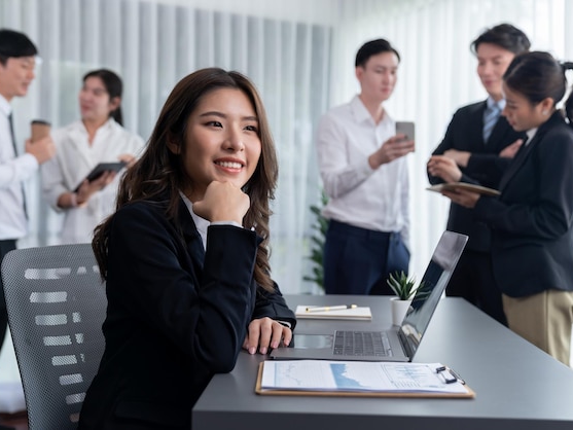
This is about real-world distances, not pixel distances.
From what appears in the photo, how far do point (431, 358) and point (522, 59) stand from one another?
163cm

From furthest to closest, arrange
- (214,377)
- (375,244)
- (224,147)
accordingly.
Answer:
(375,244), (224,147), (214,377)

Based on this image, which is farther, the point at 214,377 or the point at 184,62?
the point at 184,62

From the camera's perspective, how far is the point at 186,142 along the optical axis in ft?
5.27

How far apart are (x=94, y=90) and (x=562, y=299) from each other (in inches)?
107

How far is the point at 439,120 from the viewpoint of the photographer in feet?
13.7

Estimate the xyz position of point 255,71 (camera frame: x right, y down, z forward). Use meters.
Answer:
(-0.21, -0.97, 4.68)

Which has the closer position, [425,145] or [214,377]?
[214,377]

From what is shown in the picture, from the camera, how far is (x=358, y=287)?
345 cm

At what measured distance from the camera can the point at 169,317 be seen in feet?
4.29

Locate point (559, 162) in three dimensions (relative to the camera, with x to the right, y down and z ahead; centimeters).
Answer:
(97, -19, 245)

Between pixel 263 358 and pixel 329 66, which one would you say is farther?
pixel 329 66

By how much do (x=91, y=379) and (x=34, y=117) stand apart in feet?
9.30

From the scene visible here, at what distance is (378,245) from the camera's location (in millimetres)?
3502

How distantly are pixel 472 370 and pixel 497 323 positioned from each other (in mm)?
576

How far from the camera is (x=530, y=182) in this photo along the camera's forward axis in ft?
8.45

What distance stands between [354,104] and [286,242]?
1392mm

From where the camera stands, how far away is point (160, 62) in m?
4.48

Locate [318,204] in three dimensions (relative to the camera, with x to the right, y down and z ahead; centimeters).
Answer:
(22, -8, 484)

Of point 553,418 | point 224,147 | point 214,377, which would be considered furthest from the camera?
point 224,147

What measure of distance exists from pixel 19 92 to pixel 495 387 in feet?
9.81

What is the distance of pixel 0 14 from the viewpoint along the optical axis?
4.08 metres

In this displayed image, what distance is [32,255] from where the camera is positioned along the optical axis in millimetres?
1665
